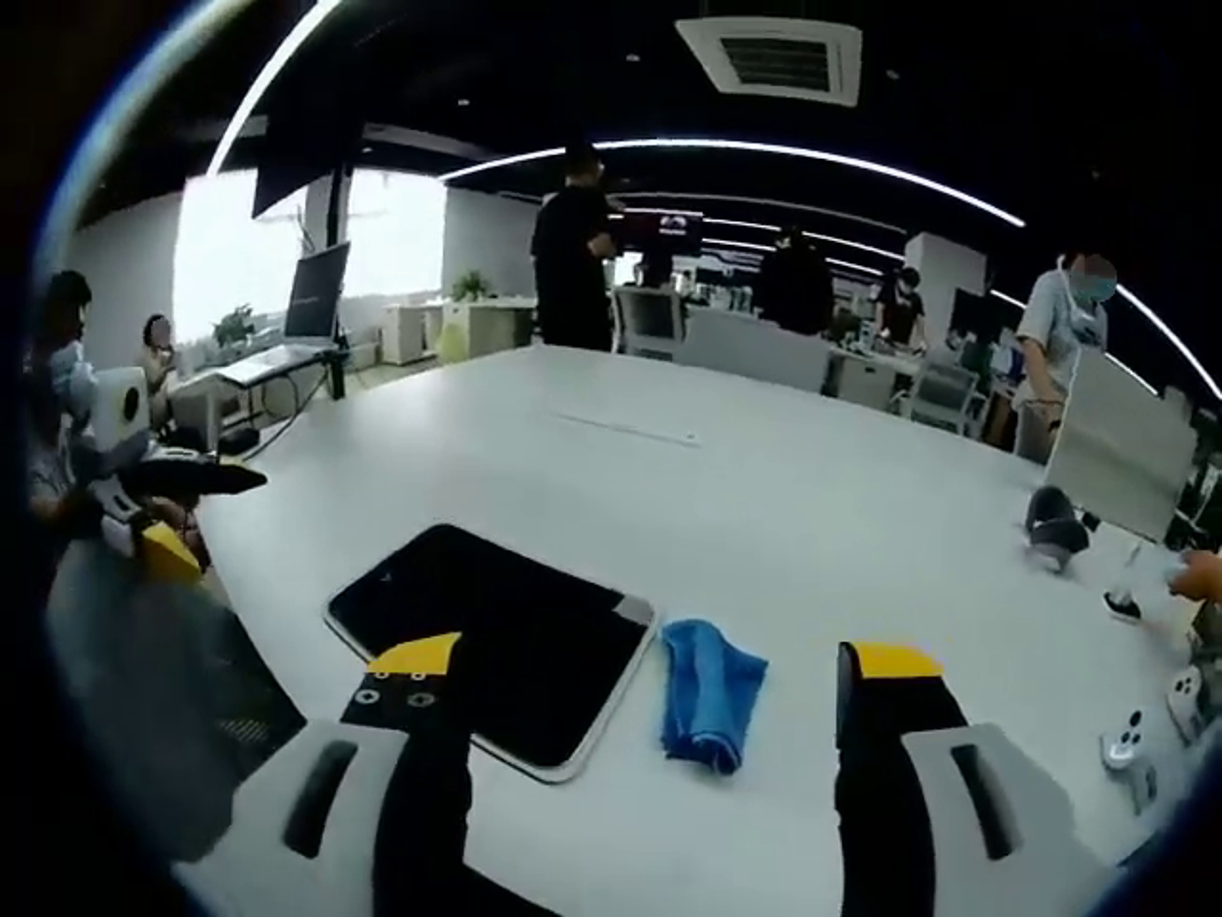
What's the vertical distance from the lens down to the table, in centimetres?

23 centimetres.

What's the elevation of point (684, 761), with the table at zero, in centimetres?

0 centimetres.

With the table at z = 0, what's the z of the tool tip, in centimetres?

13 centimetres.

